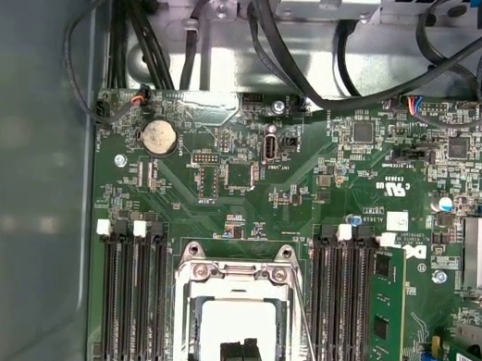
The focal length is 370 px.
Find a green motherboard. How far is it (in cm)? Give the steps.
Position in the image: (370, 191)
Endpoints: (92, 250), (463, 261)
Span in pixels = √((463 - 92)² + (261 - 250)²) = 371 px
Actual span ≈ 22.4 cm
Depth = focal length · actual span / span in pixels = 370 · 22.4 / 371 = 22.3 cm
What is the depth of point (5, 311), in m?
0.141
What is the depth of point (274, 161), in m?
0.222
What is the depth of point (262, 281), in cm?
21.3
